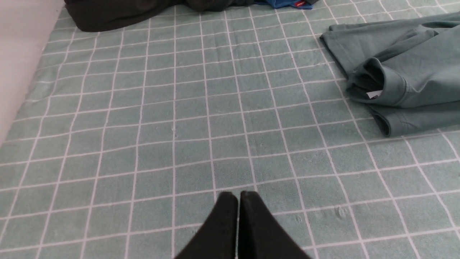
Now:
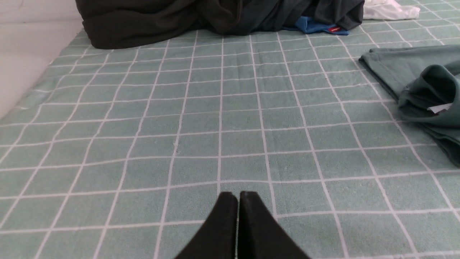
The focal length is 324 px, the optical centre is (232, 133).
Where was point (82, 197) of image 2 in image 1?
[108, 179]
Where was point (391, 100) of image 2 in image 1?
[343, 79]
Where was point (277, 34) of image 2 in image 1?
[249, 9]
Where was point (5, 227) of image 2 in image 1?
[55, 207]
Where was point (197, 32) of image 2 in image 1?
[175, 8]
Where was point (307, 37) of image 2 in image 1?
[276, 12]
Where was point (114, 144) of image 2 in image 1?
[123, 131]
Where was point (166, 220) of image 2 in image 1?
[176, 192]
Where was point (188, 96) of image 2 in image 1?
[176, 81]
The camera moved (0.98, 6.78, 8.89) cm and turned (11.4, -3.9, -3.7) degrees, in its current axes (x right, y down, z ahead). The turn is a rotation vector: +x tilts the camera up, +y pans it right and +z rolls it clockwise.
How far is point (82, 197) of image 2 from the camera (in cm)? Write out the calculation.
Same point in image 1: (108, 179)
Lens distortion: small
Corrected for the turn = (108, 179) rotated by (-11.4, 3.9, 3.7) degrees = (123, 238)
Parallax in x = 123 - 82 = 41 px
Pixels from centre = 123 - 232 = -109 px
Depth = (focal length * move right - pixels from centre * move ahead) / parallax = (324 * 0.98 - (-109) * 8.89) / 41 = (317.52 - (-969.01)) / 41 = 1286.53 / 41 = 31.4 cm
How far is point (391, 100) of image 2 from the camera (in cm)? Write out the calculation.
Same point in image 1: (343, 79)
Lens distortion: small
Corrected for the turn = (343, 79) rotated by (-11.4, 3.9, 3.7) degrees = (368, 151)
Parallax in y = 151 - 100 = 51 px
Pixels from centre = 151 - 133 = 18 px
Depth = (focal length * move down - pixels from centre * move ahead) / parallax = (324 * 6.78 - 18 * 8.89) / 51 = (2196.72 - 160.02) / 51 = 2036.7 / 51 = 39.9 cm
